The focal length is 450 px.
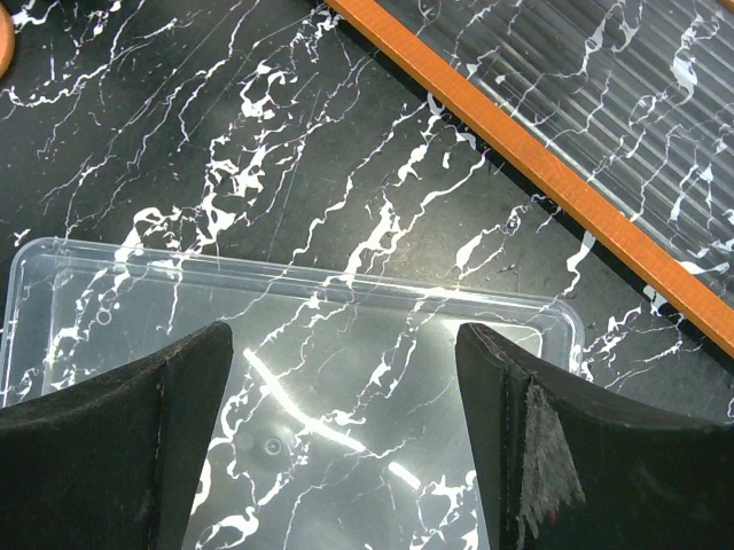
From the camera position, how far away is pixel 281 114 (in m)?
0.318

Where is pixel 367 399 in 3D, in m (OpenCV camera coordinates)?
(0.000, 0.081, 0.303)

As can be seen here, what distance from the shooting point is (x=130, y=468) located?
0.082m

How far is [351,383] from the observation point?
0.997ft

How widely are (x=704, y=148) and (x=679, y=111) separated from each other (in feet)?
0.097

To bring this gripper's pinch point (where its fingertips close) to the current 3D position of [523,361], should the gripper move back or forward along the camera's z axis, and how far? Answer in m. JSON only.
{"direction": "back", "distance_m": 0.045}

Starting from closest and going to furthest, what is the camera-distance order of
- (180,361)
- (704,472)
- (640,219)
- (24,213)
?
(704,472)
(180,361)
(640,219)
(24,213)

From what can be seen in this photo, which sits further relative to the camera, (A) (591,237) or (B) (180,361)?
(A) (591,237)

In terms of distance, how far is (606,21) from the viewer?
0.305 metres

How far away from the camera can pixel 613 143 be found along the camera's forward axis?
0.300m

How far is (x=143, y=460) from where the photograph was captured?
8.7 cm

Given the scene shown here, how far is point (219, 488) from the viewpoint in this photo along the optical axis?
306mm

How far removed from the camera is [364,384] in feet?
0.995

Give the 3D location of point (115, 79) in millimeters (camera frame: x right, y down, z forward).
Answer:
(-186, -147, 329)

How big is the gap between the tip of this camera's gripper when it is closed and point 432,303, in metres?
0.162

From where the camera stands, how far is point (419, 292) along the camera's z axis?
0.303 meters

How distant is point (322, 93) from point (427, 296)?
0.525 feet

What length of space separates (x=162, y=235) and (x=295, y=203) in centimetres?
9.8

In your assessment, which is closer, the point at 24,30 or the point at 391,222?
the point at 391,222

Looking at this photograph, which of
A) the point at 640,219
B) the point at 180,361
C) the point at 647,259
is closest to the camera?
the point at 180,361

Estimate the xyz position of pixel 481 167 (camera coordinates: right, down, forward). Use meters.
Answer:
(0.077, -0.076, 0.306)

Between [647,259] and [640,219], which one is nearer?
[647,259]

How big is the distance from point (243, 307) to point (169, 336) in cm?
5.7

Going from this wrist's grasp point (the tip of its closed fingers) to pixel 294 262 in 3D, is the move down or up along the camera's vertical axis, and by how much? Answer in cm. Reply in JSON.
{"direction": "up", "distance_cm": 2.8}

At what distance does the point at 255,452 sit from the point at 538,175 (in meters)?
0.258

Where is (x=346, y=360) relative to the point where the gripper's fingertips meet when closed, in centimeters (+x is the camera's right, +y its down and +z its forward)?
(-0.6, 3.8, 15.6)
